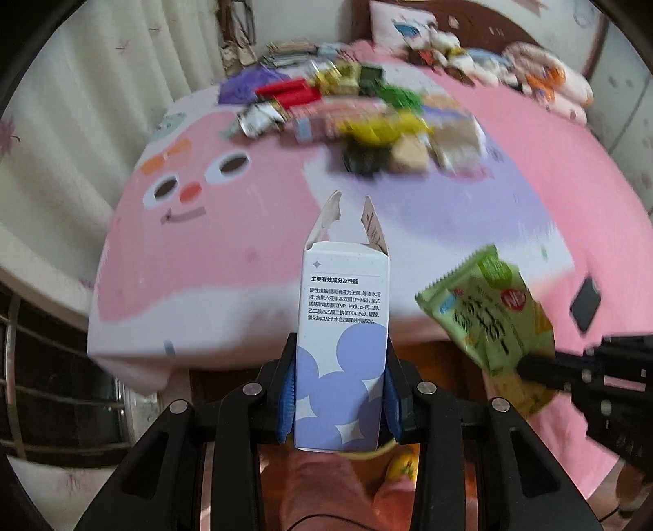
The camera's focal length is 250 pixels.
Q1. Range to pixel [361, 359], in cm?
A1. 8.8 centimeters

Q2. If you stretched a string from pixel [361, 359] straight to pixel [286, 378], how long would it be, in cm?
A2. 2.8 centimeters

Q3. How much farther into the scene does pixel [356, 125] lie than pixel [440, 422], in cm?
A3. 21.5 centimeters

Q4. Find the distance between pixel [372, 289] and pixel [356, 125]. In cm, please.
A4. 26.8 centimeters

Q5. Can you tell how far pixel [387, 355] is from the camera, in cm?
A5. 9.4 centimeters

